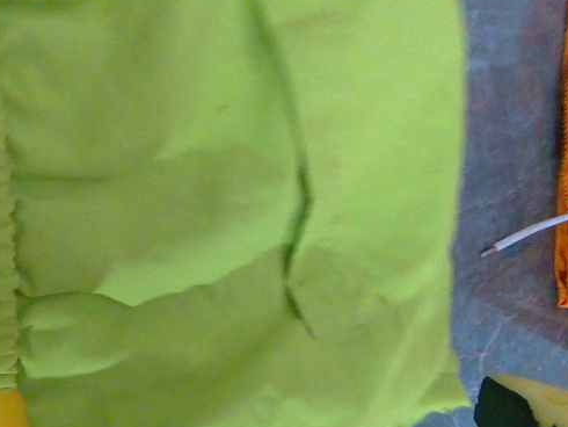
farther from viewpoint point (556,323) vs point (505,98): point (556,323)
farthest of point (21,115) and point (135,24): point (135,24)
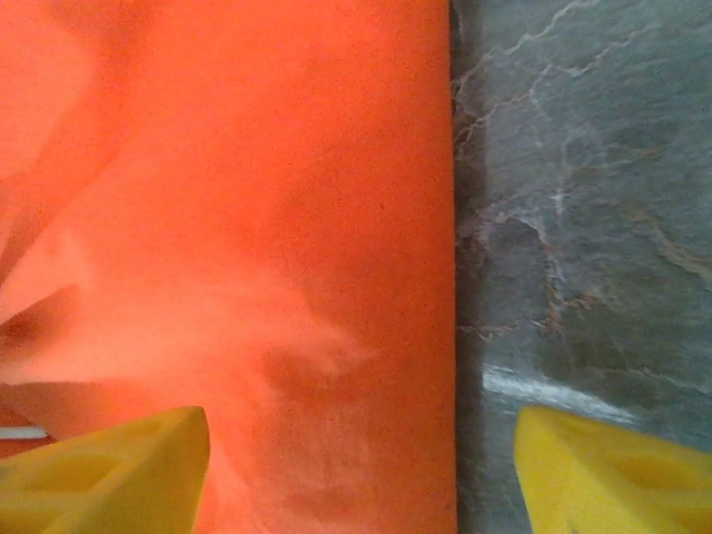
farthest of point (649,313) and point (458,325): point (458,325)
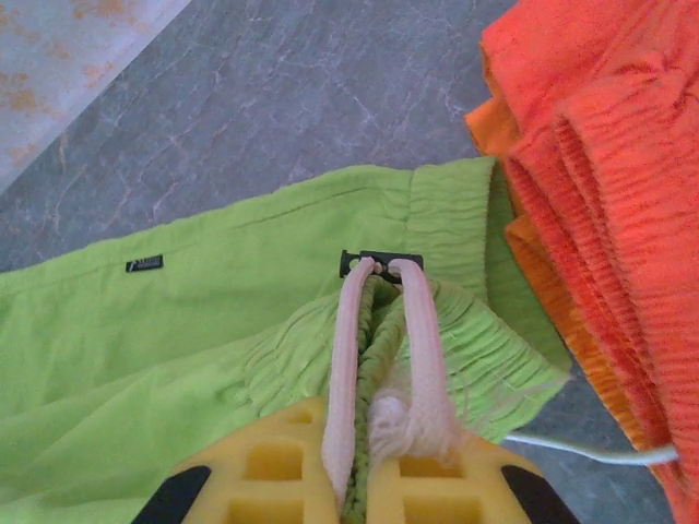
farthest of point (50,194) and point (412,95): point (50,194)
